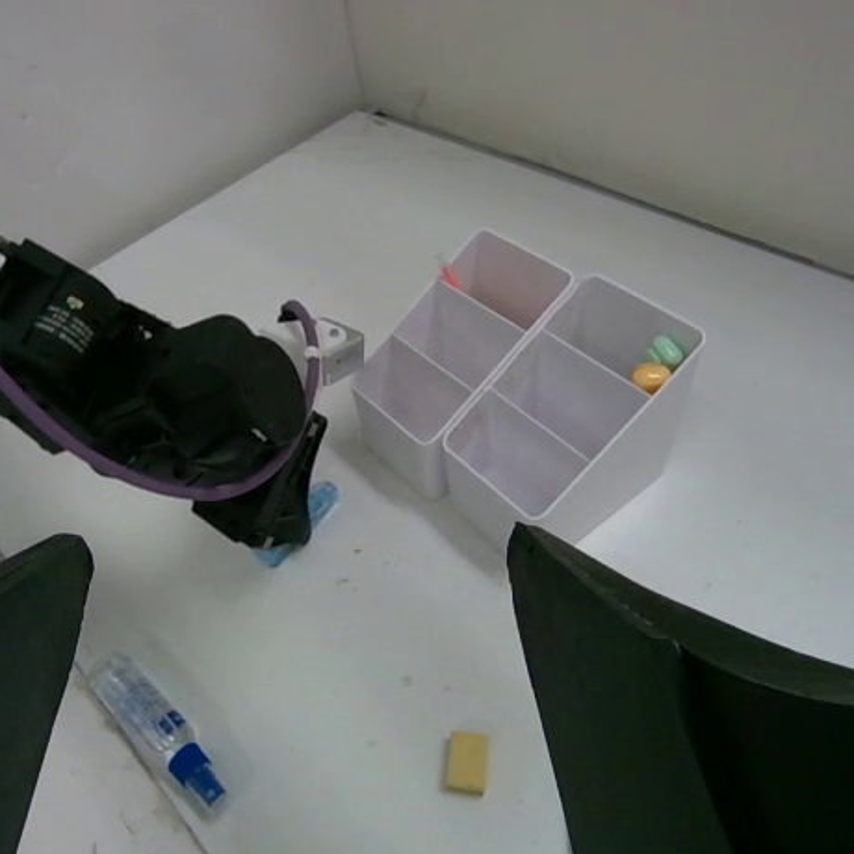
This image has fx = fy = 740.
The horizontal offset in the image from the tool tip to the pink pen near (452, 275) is 105 mm to the right.
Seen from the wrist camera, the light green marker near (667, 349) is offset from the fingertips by 227 mm to the right.
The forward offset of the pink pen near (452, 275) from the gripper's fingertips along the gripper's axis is 380 mm.
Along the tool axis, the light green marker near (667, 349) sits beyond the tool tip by 267 mm.
